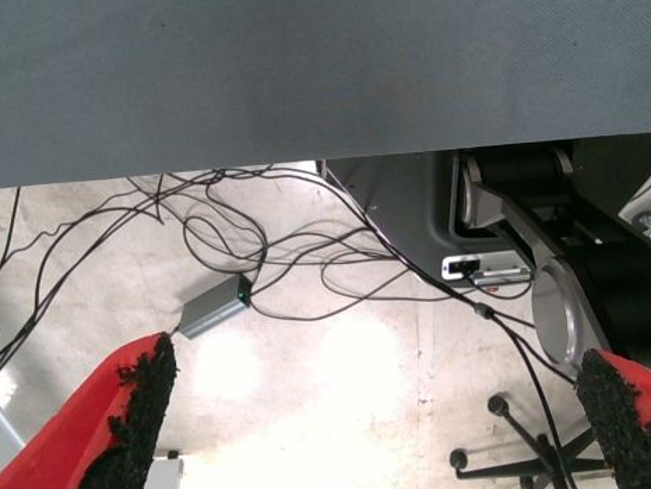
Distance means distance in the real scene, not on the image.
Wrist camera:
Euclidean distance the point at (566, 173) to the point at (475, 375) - 105.5 cm
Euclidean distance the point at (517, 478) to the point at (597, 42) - 228.3 cm
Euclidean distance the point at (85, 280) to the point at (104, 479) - 151.8 cm
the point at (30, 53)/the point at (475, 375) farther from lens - the point at (475, 375)
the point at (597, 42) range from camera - 21.1 cm
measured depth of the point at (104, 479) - 6.7 cm
